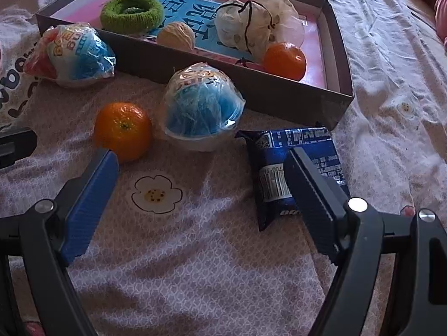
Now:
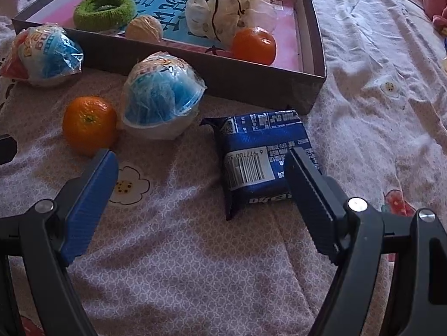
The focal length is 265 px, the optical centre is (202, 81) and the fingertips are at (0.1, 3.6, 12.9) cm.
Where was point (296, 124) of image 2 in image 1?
[327, 141]
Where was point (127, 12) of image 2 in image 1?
[157, 16]
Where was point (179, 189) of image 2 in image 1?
[213, 199]
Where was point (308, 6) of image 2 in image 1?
[332, 23]
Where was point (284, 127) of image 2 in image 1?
[316, 143]
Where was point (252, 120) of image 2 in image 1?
[287, 136]
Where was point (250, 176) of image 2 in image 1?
[285, 190]
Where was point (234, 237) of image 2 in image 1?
[265, 247]
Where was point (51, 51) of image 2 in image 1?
[84, 52]
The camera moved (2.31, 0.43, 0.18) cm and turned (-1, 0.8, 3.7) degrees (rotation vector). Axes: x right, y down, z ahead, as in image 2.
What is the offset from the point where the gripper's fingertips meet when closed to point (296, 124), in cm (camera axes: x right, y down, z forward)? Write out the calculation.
Same point in image 1: (327, 141)
Lens distortion: too large to triangulate
Estimated depth ≈ 15.8 cm
Right of the camera ≈ 5.9 cm
Down from the camera ≈ 2.8 cm
Offset = (right, down, depth) - fingertips = (5.9, 2.8, 15.8) - (0.1, 3.6, 12.9) = (5.8, -0.8, 2.9) cm
Between the fingers? no
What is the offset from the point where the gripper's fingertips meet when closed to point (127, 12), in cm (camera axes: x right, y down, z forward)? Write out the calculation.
Same point in image 1: (157, 16)
Lens distortion: too large to triangulate
Estimated depth ≈ 25.8 cm
Right of the camera ≈ -7.7 cm
Down from the camera ≈ -7.0 cm
Offset = (right, down, depth) - fingertips = (-7.7, -7.0, 25.8) - (0.1, 3.6, 12.9) = (-7.8, -10.6, 12.9) cm
Between the fingers? no
